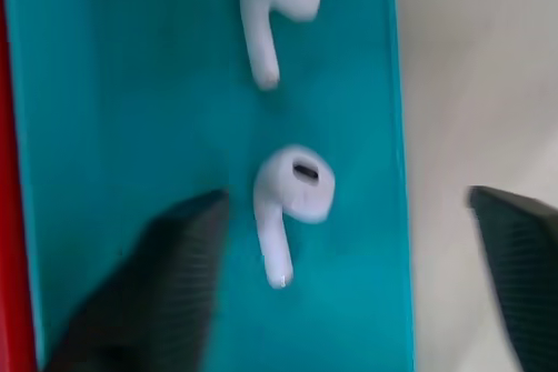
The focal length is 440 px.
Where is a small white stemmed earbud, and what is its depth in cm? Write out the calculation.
Location: (295, 183)
Endpoints: (261, 249), (315, 154)
Apparent size = √((315 − 261)² + (249 − 154)²) = 109 px
True size ≈ 3.2 cm
Depth = focal length × true size / apparent size = 440 × 3.2 / 109 = 12.9 cm
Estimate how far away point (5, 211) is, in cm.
9.9
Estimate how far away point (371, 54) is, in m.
0.139
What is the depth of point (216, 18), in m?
0.133
